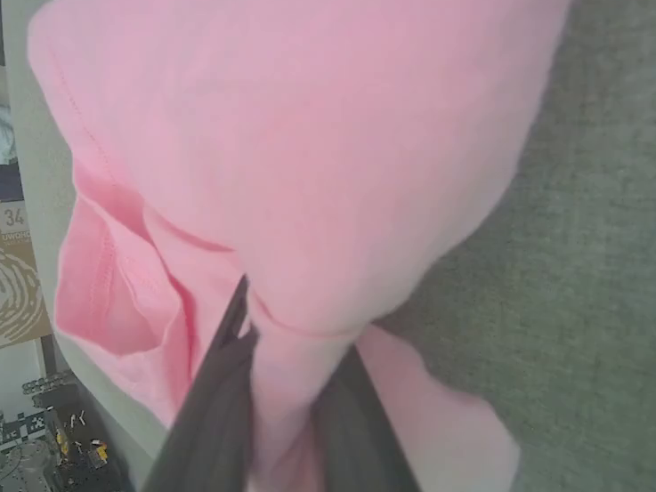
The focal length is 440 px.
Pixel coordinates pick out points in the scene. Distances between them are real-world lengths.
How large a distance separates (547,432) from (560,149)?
0.064 metres

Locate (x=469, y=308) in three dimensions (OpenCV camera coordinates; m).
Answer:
(0.034, 0.015, 0.113)

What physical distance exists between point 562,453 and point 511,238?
0.165 feet

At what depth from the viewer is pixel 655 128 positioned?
0.085m

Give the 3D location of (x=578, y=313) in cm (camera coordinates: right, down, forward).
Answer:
(5.1, 1.4, 9.9)

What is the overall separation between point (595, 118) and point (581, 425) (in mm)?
65

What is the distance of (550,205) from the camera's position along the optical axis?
0.097 metres

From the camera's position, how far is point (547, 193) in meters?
0.097

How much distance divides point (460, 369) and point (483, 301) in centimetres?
2.0

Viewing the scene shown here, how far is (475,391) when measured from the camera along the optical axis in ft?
0.378

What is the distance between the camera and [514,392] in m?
0.111

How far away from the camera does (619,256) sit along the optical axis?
0.302 ft

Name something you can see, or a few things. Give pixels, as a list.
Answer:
- garment (303, 100)

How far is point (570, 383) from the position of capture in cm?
10.3

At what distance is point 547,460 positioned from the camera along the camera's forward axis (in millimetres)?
109
